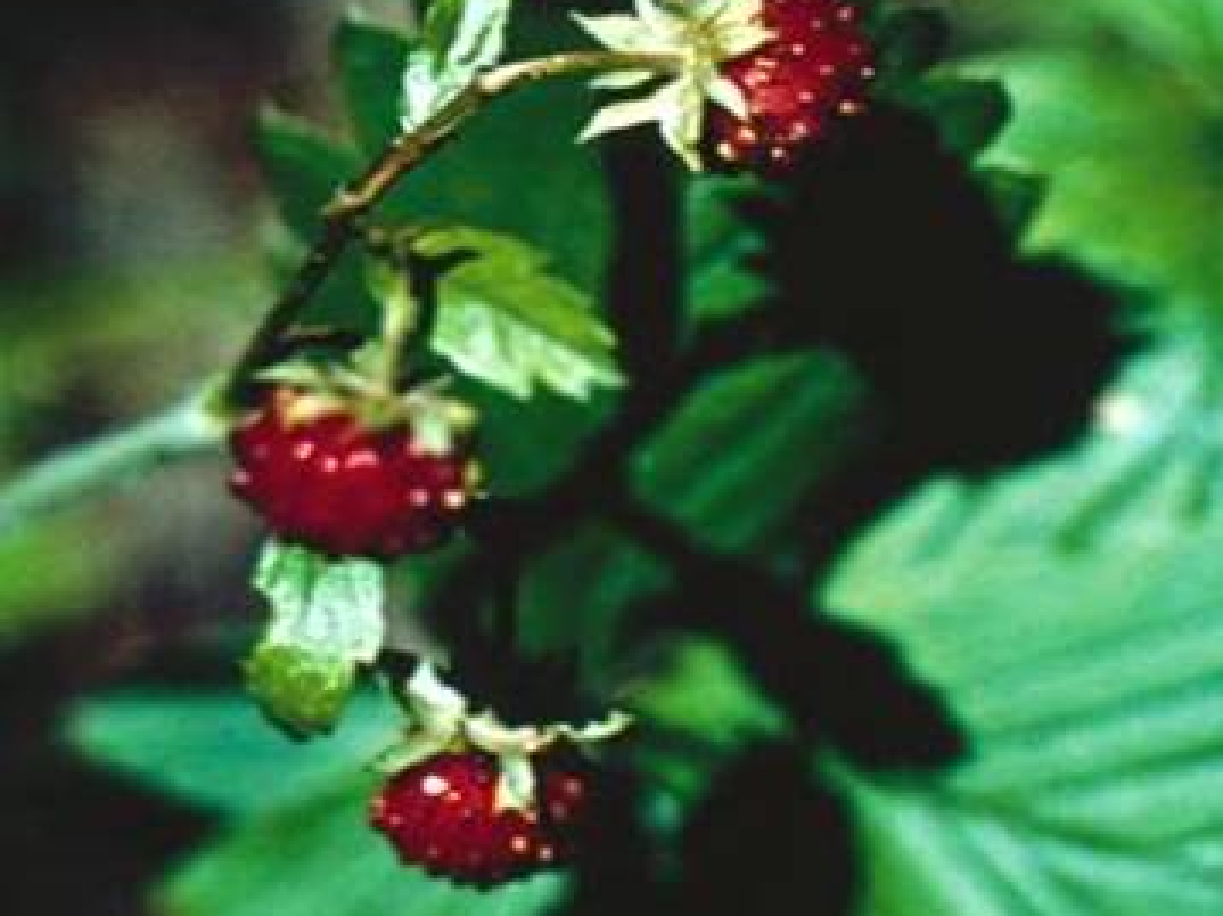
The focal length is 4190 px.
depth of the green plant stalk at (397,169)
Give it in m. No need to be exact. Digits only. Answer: 0.19
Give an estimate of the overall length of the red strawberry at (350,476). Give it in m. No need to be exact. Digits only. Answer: 0.01
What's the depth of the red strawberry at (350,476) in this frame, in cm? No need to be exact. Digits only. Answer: 19
